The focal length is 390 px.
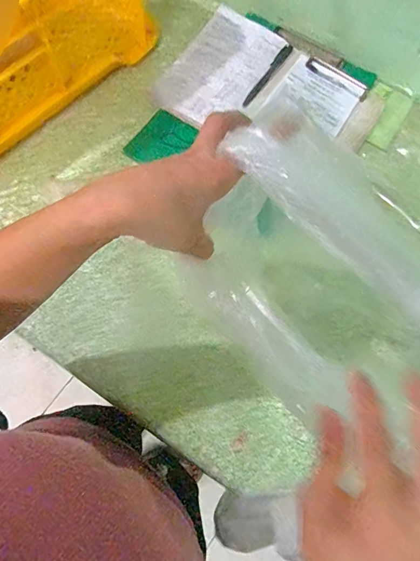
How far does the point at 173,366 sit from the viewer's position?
434mm

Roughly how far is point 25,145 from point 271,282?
36.6cm

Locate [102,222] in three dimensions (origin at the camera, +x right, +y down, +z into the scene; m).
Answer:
(-0.067, -0.036, 0.246)

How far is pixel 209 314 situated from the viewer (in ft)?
1.482

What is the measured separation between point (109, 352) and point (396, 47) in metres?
0.593

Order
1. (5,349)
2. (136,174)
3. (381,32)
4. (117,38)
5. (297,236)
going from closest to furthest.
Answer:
(136,174) → (297,236) → (117,38) → (381,32) → (5,349)

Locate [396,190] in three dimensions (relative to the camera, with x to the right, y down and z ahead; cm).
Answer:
(24.6, -11.9, 52.0)

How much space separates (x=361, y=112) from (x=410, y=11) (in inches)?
6.27

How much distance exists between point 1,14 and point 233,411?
1.538 feet

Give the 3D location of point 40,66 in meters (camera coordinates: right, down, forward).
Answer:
(-0.202, -0.254, 0.469)

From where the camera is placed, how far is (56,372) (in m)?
1.204

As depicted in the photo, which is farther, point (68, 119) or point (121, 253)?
point (68, 119)

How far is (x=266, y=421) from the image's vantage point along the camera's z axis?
418 millimetres

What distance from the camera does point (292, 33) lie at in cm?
60.7

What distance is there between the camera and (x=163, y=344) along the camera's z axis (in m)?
0.439

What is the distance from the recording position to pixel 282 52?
579 mm

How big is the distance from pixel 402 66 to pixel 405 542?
2.061ft

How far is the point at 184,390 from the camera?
427 millimetres

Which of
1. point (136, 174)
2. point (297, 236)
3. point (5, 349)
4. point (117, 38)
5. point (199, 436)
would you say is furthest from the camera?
point (5, 349)

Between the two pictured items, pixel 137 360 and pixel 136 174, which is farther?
pixel 137 360

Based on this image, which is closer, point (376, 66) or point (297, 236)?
point (297, 236)

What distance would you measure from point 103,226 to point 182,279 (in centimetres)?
21.9

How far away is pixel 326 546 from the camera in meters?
0.214
